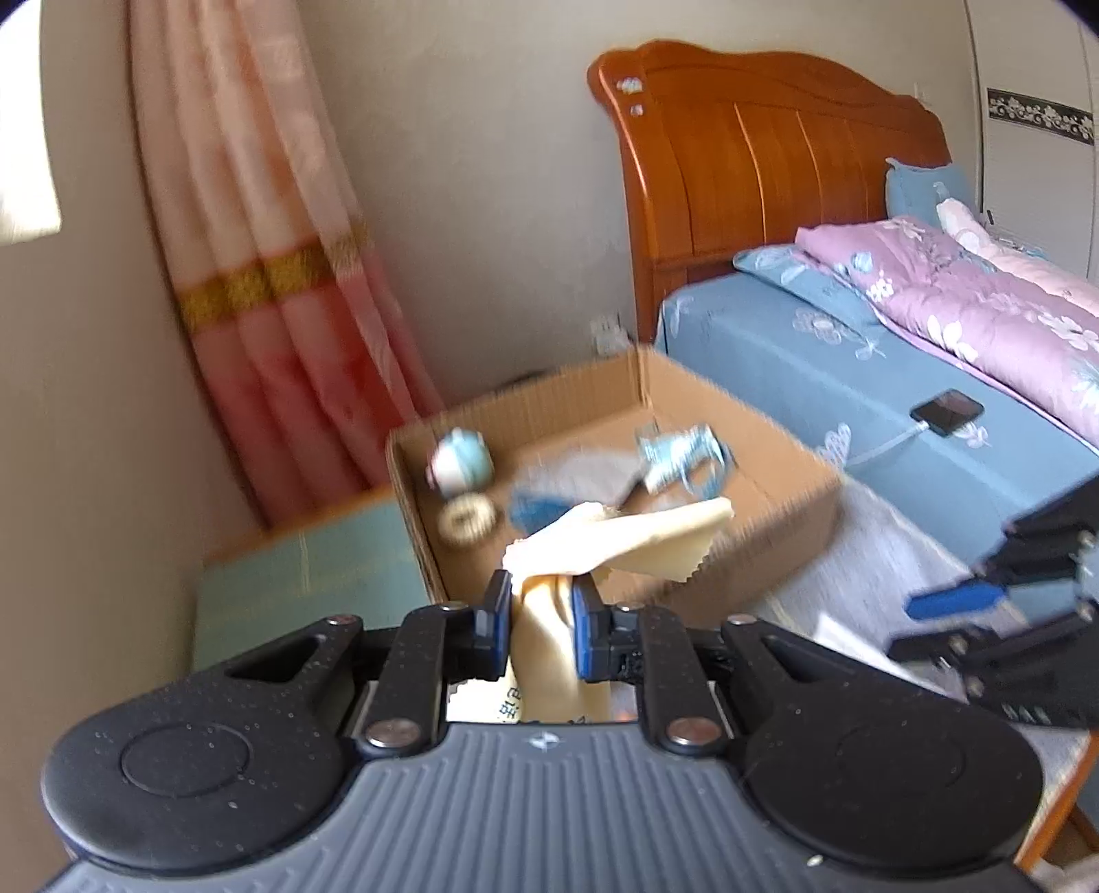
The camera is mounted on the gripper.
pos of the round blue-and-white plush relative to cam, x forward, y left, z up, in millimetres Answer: (409, 65, -6)
